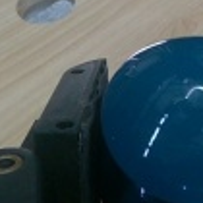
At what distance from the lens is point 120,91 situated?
8.3cm

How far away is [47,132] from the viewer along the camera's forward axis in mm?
78

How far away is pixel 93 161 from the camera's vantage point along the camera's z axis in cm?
8.6

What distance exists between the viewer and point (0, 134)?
11.55 inches

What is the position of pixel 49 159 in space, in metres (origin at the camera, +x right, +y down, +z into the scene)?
(-0.009, 0.010, 0.079)

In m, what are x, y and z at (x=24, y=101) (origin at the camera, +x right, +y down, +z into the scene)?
(-0.054, 0.000, 0.307)

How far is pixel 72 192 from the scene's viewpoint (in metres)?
0.079

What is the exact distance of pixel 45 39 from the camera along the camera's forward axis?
340mm

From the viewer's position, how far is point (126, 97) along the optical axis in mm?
81

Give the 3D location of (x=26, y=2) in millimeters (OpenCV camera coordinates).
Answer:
(-64, -86, 370)

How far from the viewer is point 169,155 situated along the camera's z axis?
0.073m

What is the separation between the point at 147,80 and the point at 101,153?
0.066ft

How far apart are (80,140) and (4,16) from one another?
0.304 metres

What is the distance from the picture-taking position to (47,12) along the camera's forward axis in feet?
1.184
